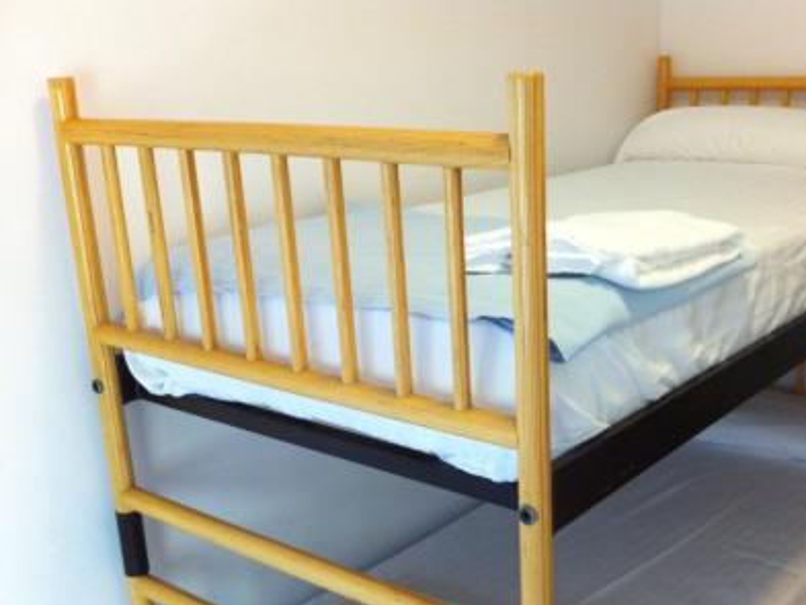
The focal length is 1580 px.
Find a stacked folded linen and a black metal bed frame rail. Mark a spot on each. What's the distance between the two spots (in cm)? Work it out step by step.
Stacked folded linen: pixel (620, 247), depth ≈ 314.6 cm
Black metal bed frame rail: pixel (624, 435), depth ≈ 298.9 cm
Gap across the image ≈ 37.1 cm
Depth gap = 314.6 - 298.9 = 15.7 cm
Straight-line distance = √(gap across the image² + depth gap²) = √(37.1² + 15.7²) = 40.3 cm
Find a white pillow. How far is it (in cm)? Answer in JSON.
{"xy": [800, 144], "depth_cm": 467.3}
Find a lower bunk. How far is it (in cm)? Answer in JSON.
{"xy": [620, 601], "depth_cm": 398.5}
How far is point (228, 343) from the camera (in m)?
3.297
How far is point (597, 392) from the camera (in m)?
2.966
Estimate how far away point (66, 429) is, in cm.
352.9
